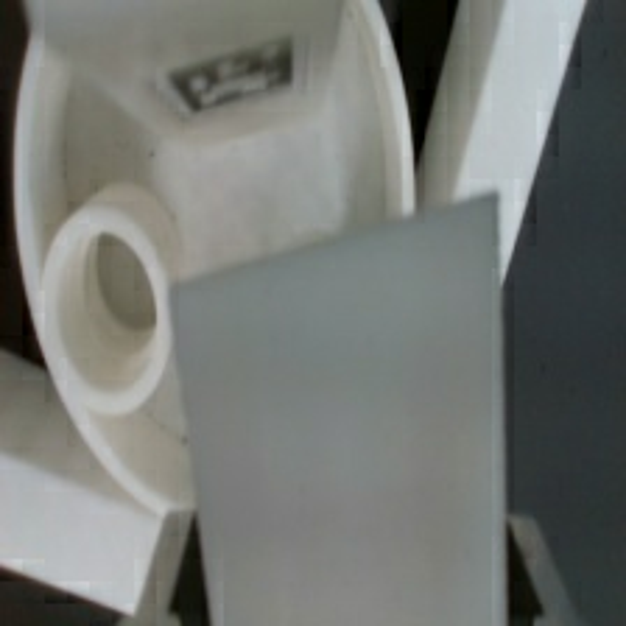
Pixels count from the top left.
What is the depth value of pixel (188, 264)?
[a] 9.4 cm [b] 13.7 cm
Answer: [b] 13.7 cm
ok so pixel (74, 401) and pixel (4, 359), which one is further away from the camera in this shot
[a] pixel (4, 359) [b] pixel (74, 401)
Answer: [a] pixel (4, 359)
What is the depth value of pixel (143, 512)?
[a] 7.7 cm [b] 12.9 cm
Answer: [b] 12.9 cm
